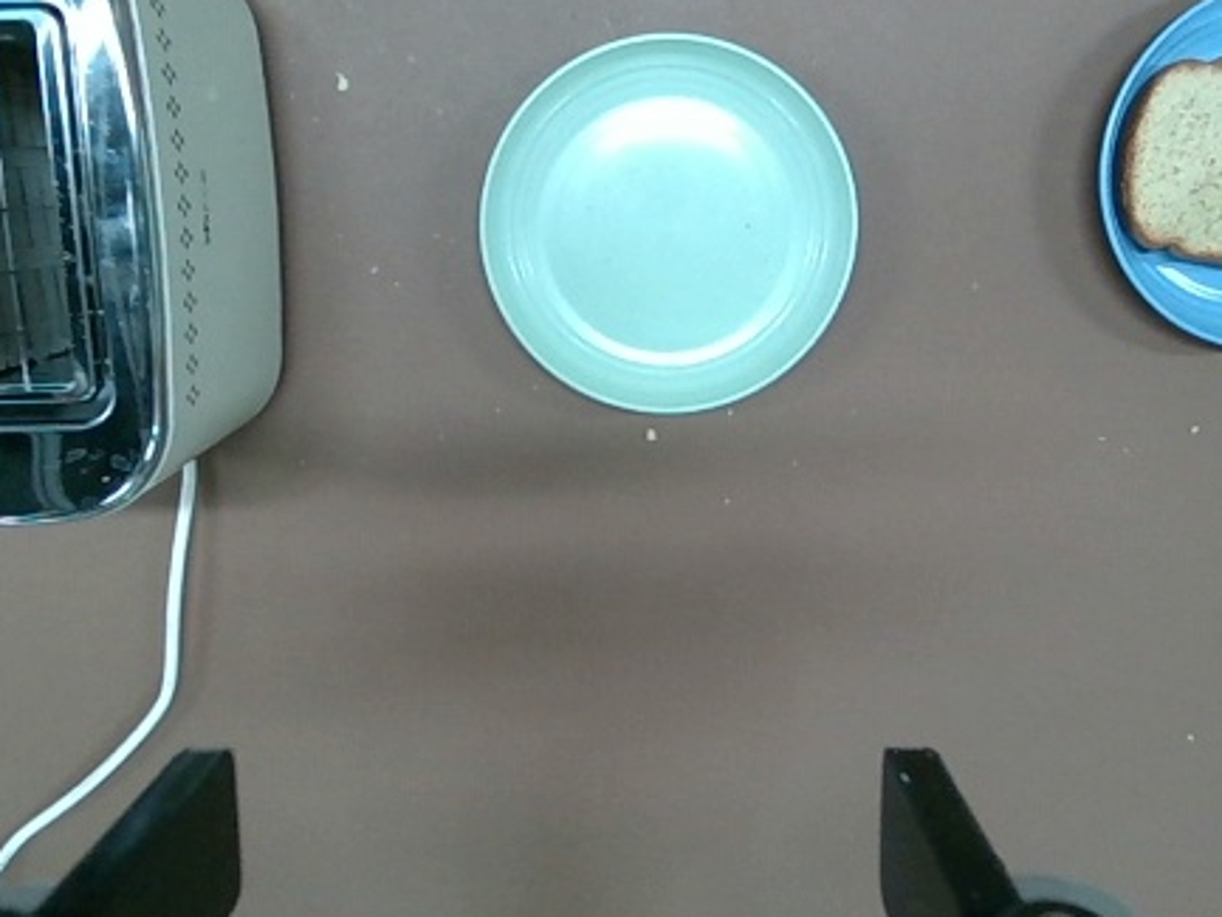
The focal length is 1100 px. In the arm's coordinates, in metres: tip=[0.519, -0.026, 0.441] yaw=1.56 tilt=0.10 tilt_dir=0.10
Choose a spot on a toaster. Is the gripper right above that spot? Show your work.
Toaster: pixel (74, 63)
Where the gripper would land: (605, 322)
Gap right in the picture ≈ -0.189 m
Gap up in the picture ≈ 0.129 m
Picture right, in the arm's axes = (cos(yaw), sin(yaw)) = (cos(1.56), sin(1.56)) = (0.011, 1.000)
Picture up, in the arm's axes = (-sin(yaw), cos(yaw)) = (-1.000, 0.011)
Move = gap right × picture right + gap up × picture up = -0.189 × (0.011, 1.000) + 0.129 × (-1.000, 0.011) = (-0.131, -0.188) m
Goal = tip + move = (0.519, -0.026) + (-0.131, -0.188) = (0.388, -0.214) m
Length of the move = √((-0.131)² + (-0.188)²) = 0.229 m
Lined up (within 0.02 m)? 0.229 ≥ 0.02, so no
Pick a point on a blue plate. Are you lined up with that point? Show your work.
Blue plate: pixel (670, 190)
Where the gripper would land: (605, 322)
Gap right in the picture ≈ 0.036 m
Gap up in the picture ≈ 0.070 m
Picture right, in the arm's axes = (cos(yaw), sin(yaw)) = (cos(1.56), sin(1.56)) = (0.011, 1.000)
Picture up, in the arm's axes = (-sin(yaw), cos(yaw)) = (-1.000, 0.011)
Move = gap right × picture right + gap up × picture up = 0.036 × (0.011, 1.000) + 0.070 × (-1.000, 0.011) = (-0.070, 0.037) m
Goal = tip + move = (0.519, -0.026) + (-0.070, 0.037) = (0.449, 0.011) m
Length of the move = √((-0.070)² + 0.037²) = 0.079 m
Lined up (within 0.02 m)? 0.079 ≥ 0.02, so no
